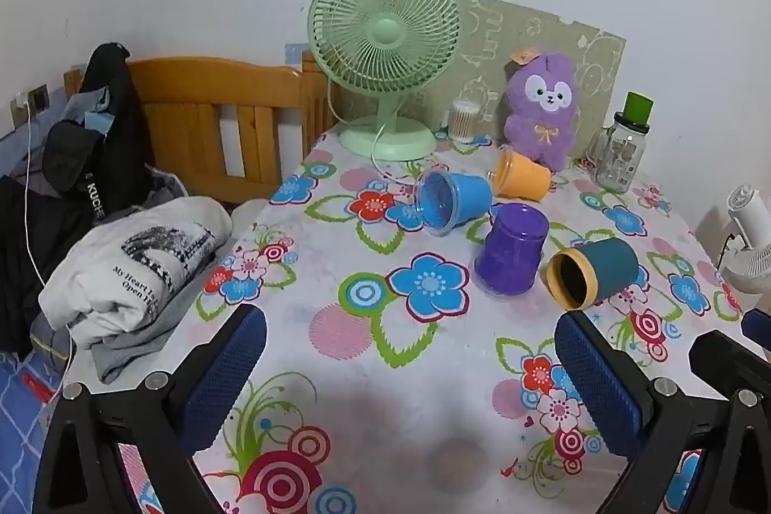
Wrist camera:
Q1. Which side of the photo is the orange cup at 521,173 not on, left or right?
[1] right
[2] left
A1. 2

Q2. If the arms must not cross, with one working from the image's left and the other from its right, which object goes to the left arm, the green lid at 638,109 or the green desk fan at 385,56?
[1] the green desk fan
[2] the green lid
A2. 1

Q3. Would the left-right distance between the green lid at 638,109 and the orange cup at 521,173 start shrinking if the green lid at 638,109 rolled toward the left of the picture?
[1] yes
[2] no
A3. 1

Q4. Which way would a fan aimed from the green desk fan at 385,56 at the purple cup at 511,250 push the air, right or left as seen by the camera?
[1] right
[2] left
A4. 1

